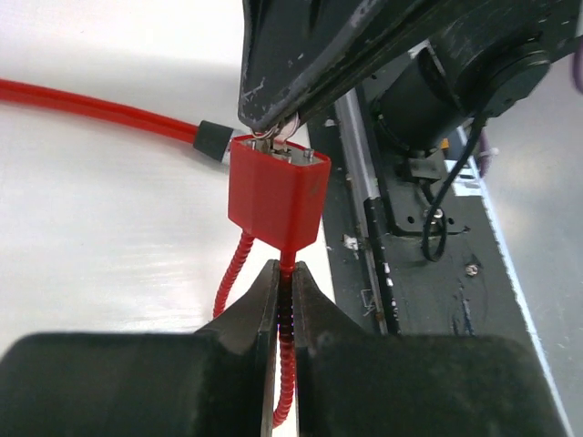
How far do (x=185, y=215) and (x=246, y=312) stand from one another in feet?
0.476

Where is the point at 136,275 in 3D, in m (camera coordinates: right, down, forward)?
(-0.088, 0.029, 0.198)

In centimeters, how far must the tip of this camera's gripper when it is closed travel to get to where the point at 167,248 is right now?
9.3

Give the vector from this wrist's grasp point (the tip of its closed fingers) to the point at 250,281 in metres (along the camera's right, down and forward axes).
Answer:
(-0.023, 0.018, 0.070)

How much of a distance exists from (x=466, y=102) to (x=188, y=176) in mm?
186

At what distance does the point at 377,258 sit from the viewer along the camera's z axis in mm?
265

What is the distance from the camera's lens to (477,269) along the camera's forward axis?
0.280 metres

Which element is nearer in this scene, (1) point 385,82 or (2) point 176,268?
(2) point 176,268

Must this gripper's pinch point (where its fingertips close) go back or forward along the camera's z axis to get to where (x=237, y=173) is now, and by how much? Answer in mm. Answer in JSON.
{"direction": "back", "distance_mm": 30}

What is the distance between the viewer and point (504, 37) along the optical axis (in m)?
0.186

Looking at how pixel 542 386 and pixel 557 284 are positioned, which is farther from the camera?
pixel 557 284

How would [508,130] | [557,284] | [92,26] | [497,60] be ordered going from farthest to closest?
[508,130] → [557,284] → [92,26] → [497,60]

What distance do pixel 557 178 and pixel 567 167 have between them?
0.030 meters

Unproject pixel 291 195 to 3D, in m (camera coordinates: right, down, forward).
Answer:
(-0.001, -0.008, 0.107)

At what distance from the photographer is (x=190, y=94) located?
0.841ft

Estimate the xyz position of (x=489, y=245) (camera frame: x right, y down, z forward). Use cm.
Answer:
(16.5, 1.9, 29.7)

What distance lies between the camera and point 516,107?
40.3cm

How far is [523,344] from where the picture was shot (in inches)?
10.61

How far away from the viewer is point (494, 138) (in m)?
0.366

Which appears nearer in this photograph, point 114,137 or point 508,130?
point 114,137

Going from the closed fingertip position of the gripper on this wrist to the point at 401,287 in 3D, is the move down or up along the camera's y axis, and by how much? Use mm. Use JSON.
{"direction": "down", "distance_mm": 28}

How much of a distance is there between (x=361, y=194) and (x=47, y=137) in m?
0.217

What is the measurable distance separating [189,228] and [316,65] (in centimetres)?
15.4

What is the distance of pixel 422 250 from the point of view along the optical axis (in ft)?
0.893

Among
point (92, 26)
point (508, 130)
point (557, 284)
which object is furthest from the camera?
point (508, 130)

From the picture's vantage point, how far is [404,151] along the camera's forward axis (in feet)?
0.952

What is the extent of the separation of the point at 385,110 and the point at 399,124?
1.8 cm
